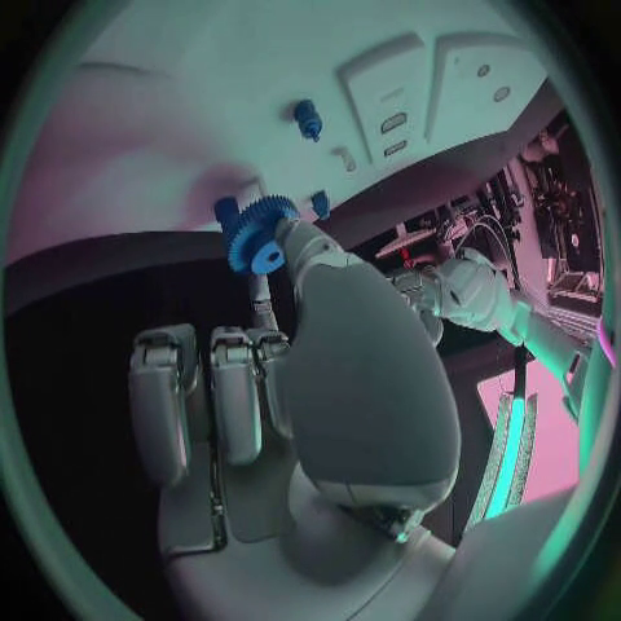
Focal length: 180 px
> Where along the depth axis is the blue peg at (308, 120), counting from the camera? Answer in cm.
8.0
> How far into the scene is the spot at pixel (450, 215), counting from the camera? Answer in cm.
87.0
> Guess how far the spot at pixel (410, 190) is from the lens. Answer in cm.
27.0
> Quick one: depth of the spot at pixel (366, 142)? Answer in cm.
12.3
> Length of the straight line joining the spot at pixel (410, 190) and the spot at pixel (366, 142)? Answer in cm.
21.8
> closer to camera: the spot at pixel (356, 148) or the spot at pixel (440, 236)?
spot at pixel (356, 148)
